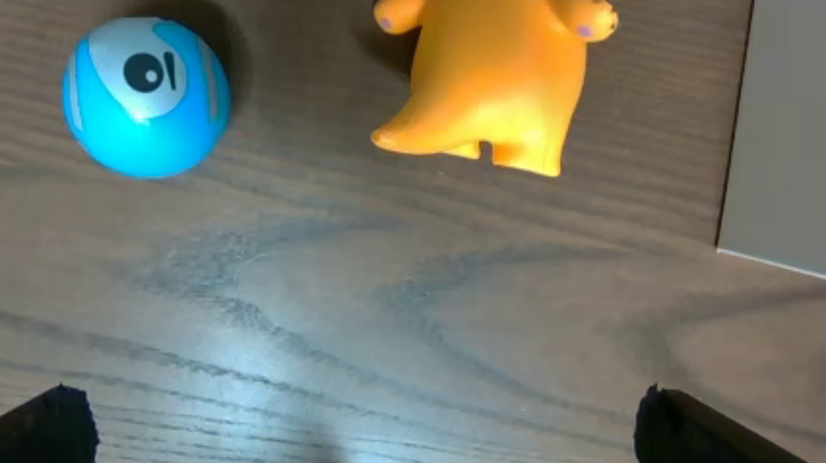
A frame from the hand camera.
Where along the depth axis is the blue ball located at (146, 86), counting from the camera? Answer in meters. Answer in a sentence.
In this image, the depth of the blue ball located at (146, 86) is roughly 0.207 m.
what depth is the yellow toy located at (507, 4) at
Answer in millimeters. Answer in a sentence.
In this image, the depth of the yellow toy located at (507, 4) is roughly 210 mm.
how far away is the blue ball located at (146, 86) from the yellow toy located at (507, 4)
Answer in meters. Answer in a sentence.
The blue ball located at (146, 86) lies at a distance from the yellow toy located at (507, 4) of about 0.122 m.
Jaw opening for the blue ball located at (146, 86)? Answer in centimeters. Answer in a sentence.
Width-wise, the blue ball located at (146, 86) comes in at 5.6 cm.
